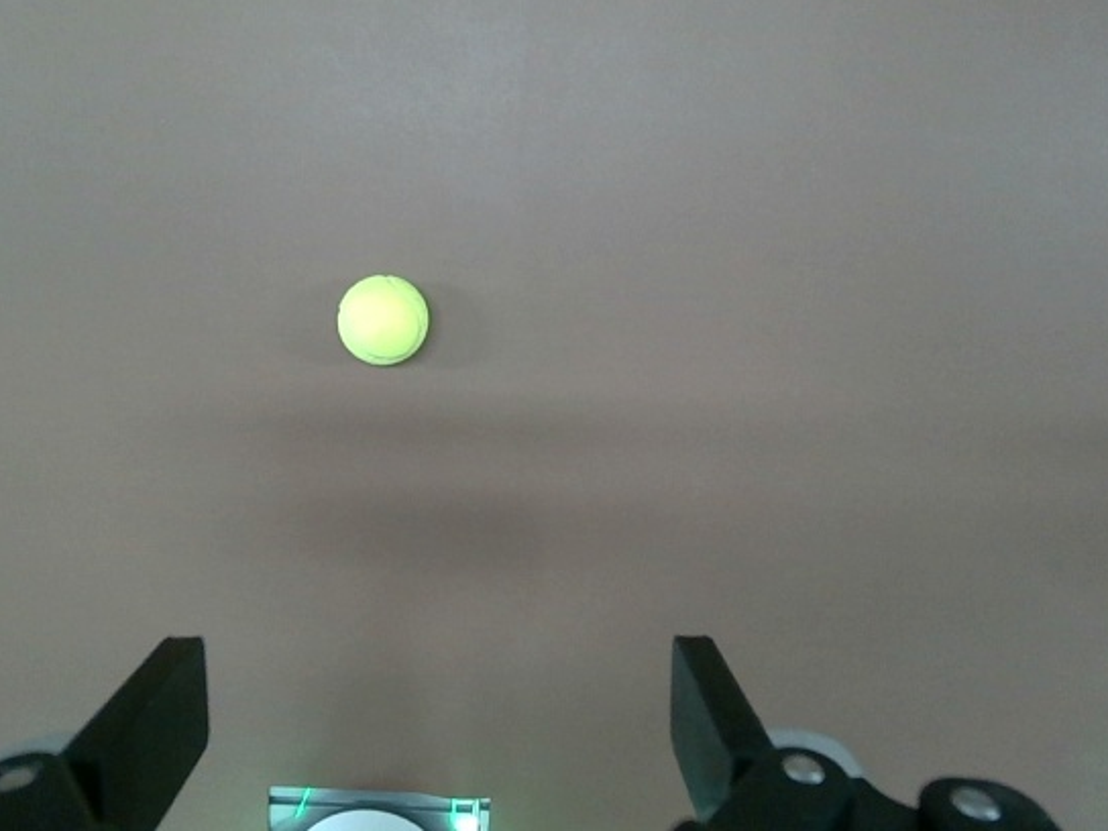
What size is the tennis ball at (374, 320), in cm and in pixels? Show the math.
True size ≈ 6.8 cm
Opposite edges: (337, 320), (430, 320)
Size in pixels = 430 - 337 = 93 px
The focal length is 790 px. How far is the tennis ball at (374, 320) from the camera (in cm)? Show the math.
Depth = focal length * true size / size in pixels = 790 * 6.8 / 93 = 57.8 cm
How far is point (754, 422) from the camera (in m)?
0.63
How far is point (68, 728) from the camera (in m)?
0.68
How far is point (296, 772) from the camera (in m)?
0.69
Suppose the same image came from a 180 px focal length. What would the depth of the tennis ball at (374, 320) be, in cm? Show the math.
Depth = focal length * true size / size in pixels = 180 * 6.8 / 93 = 13.2 cm
